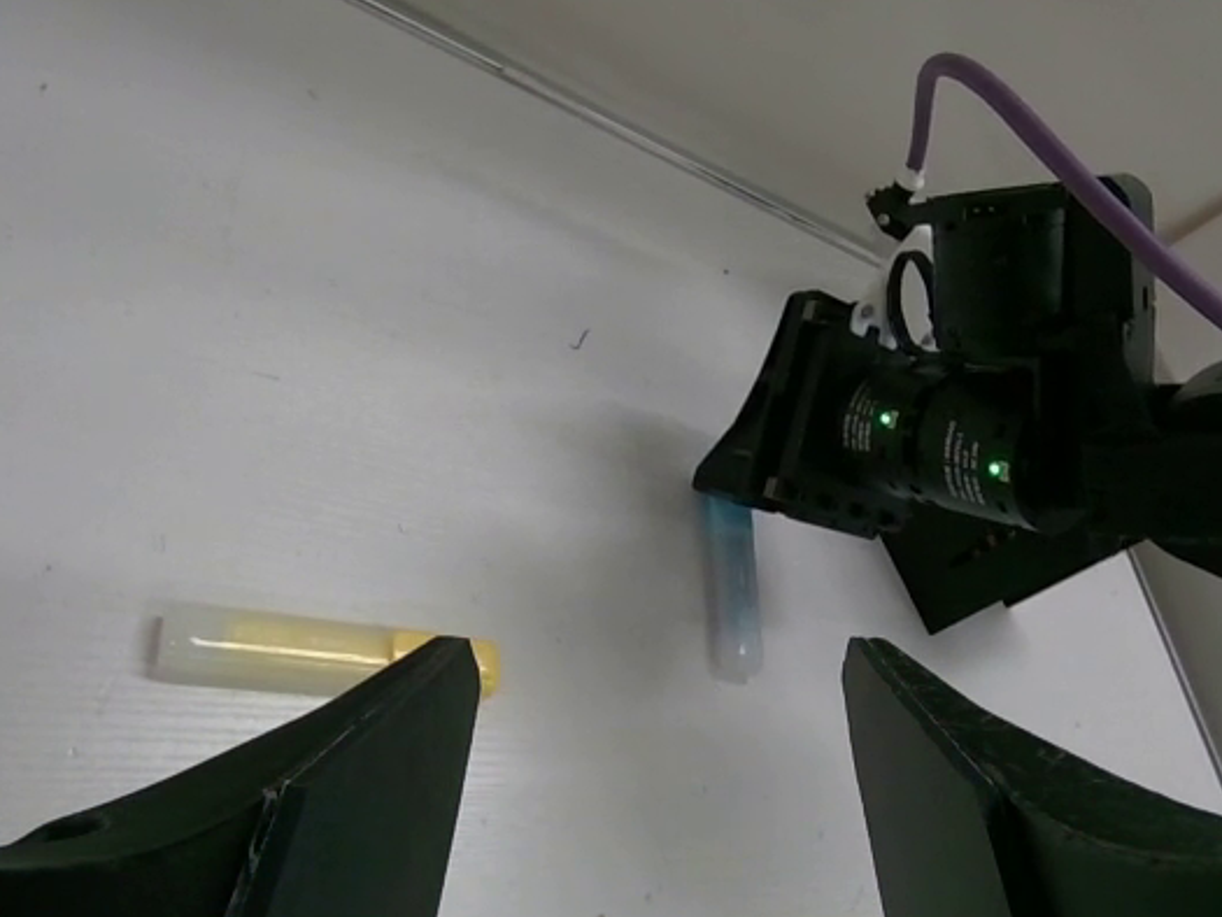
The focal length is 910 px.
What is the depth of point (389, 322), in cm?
41.3
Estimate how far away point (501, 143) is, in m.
0.52
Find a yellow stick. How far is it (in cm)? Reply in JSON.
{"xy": [289, 655], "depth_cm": 31.0}
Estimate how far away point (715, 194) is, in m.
0.65
